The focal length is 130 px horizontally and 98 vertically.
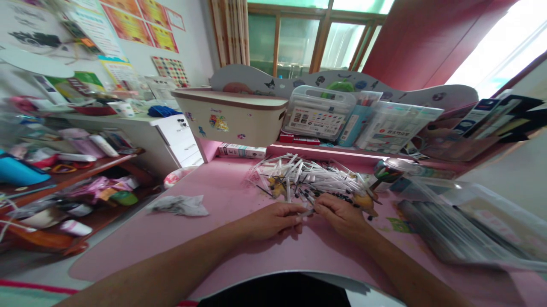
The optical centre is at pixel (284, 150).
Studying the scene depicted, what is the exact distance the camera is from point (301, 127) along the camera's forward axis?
14.59 inches

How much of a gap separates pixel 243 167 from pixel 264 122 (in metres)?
0.26

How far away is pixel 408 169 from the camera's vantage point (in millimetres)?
358

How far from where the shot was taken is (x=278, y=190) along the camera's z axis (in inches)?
14.92

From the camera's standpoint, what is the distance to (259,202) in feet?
1.10

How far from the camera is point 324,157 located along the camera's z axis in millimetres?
543

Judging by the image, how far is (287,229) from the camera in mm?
253

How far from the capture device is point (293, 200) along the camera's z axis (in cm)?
35.4

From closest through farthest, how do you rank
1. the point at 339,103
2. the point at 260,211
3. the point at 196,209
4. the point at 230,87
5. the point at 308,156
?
1. the point at 260,211
2. the point at 196,209
3. the point at 339,103
4. the point at 230,87
5. the point at 308,156

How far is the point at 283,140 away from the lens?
14.62 inches

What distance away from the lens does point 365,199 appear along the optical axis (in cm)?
37.9

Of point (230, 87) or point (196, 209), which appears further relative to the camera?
point (230, 87)

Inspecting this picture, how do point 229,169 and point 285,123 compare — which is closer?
point 285,123

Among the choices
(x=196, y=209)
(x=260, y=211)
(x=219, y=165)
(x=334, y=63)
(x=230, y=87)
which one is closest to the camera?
(x=260, y=211)

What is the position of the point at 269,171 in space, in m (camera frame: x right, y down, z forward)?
(-0.051, 0.093, 0.450)

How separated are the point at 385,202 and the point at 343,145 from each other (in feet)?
0.81

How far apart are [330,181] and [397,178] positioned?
179mm

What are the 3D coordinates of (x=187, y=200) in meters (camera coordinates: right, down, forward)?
(-0.229, 0.154, 0.311)

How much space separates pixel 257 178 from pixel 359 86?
0.45 metres

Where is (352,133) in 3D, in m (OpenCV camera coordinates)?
(0.189, -0.066, 0.369)

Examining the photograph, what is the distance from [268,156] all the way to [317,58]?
2237 mm

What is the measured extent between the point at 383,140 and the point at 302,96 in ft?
0.83
